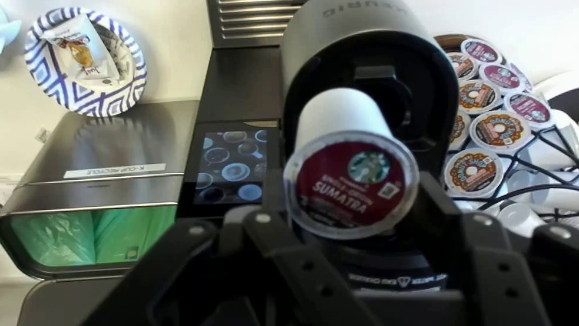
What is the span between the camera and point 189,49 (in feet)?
1.873

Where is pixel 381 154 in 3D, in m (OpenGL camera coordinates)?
(0.031, 0.003, -0.149)

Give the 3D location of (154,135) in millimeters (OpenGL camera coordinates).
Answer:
(-177, 36, -554)

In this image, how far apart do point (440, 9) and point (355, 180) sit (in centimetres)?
47.9

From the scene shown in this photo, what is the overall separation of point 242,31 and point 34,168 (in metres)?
0.305

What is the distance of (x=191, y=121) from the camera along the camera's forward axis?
57.6cm

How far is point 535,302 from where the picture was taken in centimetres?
8.9

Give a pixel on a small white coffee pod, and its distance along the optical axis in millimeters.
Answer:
[341, 111], 161 millimeters

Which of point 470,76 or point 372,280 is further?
point 470,76

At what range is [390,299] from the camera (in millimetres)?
97

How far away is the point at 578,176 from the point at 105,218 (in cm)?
53.5

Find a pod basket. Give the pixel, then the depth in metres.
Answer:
(503, 135), 0.415 metres

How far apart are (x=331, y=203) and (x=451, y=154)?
29.9 centimetres

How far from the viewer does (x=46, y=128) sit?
63.6 centimetres

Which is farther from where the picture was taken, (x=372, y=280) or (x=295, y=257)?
(x=372, y=280)

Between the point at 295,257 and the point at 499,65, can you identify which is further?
the point at 499,65

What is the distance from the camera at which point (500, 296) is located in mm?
90

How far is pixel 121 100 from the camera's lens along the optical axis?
1.911 ft

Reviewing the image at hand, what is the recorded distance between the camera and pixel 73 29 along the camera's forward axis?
1.649 feet
